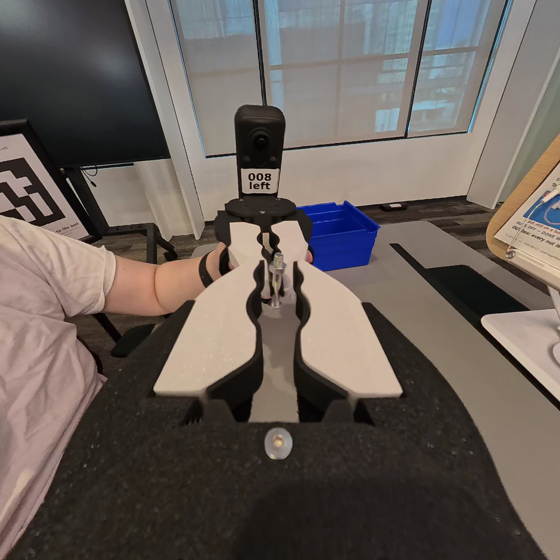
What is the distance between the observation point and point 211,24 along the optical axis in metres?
2.071

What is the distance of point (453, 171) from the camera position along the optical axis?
9.348ft

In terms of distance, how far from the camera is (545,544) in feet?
0.658

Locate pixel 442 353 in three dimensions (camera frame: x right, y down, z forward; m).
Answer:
(0.249, 0.113, 0.361)

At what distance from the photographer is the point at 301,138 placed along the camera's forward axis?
260.5 cm

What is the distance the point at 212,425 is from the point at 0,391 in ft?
1.198

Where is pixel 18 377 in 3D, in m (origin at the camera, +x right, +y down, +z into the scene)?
(-0.303, 0.113, 0.272)

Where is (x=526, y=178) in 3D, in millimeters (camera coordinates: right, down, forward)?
(348, -142, 331)

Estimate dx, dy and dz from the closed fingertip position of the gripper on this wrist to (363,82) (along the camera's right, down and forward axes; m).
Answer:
(0.847, -1.992, 2.237)

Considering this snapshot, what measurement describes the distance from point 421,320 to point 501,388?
13.6 centimetres

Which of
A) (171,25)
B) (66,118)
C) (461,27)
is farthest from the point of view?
(461,27)

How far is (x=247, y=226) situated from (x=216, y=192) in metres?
2.837

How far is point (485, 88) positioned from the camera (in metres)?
2.416

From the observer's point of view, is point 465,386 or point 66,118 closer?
point 465,386

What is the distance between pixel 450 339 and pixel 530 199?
225 millimetres

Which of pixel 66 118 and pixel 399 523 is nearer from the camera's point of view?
pixel 399 523

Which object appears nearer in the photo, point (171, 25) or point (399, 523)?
point (399, 523)

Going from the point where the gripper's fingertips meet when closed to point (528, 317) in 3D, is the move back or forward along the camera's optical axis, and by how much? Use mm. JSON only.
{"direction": "forward", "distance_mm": 255}

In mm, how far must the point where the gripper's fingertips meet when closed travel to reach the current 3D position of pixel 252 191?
146

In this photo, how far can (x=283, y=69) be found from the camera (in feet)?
7.457

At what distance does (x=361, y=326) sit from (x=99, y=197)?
3490mm

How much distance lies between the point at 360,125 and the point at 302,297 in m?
3.142

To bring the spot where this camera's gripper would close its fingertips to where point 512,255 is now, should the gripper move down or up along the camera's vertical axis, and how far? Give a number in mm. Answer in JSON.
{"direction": "up", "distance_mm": 23}

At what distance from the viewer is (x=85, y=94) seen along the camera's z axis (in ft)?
3.971

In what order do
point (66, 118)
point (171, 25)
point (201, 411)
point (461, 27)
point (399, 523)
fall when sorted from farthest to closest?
point (461, 27) → point (171, 25) → point (66, 118) → point (201, 411) → point (399, 523)

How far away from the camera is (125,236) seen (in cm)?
293.1

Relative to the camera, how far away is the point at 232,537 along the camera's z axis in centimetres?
3.8
